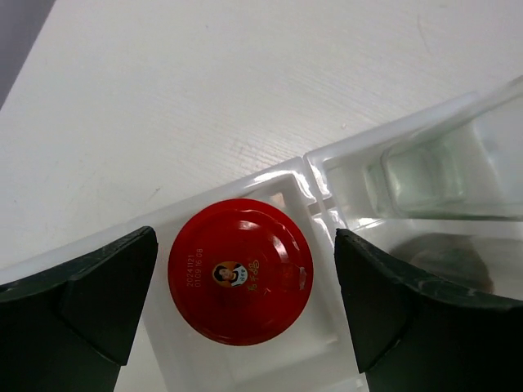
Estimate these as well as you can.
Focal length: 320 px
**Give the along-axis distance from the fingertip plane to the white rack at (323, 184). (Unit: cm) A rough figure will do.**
~5 cm.

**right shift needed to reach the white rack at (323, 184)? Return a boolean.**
True

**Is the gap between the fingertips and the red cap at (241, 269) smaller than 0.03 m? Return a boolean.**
True

